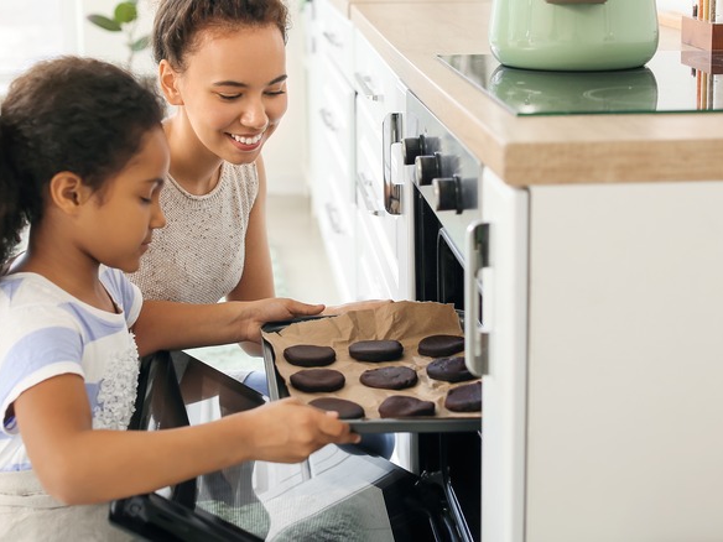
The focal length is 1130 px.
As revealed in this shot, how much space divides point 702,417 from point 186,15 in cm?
104

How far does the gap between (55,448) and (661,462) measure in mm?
583

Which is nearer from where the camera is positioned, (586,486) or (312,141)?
(586,486)

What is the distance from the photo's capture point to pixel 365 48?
2.21 m

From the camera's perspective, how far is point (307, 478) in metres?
1.31

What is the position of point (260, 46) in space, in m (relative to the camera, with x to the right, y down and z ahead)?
(-0.15, -0.34, 1.69)

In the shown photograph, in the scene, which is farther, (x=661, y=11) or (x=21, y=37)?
(x=21, y=37)

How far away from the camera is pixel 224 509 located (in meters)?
1.17

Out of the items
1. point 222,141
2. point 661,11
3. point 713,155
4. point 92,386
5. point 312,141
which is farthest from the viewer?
point 312,141

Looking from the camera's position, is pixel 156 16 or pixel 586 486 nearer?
pixel 586 486

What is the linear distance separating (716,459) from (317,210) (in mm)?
3192

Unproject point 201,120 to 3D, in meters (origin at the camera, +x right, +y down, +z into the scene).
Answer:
(-0.24, -0.23, 1.71)

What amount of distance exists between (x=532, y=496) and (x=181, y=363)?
63 centimetres

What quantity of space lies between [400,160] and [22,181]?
0.61 m

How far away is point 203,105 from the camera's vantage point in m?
1.70

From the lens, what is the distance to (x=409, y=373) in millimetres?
1270

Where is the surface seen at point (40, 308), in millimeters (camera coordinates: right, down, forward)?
(-353, 42, 1236)

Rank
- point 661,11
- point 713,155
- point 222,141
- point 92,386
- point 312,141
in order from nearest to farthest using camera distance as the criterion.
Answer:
point 713,155 < point 92,386 < point 222,141 < point 661,11 < point 312,141

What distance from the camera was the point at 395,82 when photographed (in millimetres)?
1737

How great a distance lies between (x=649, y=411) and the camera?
1.01 meters

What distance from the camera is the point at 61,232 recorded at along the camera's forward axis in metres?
1.30

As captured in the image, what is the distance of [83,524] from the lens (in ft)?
4.15

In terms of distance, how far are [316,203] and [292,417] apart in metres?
3.10
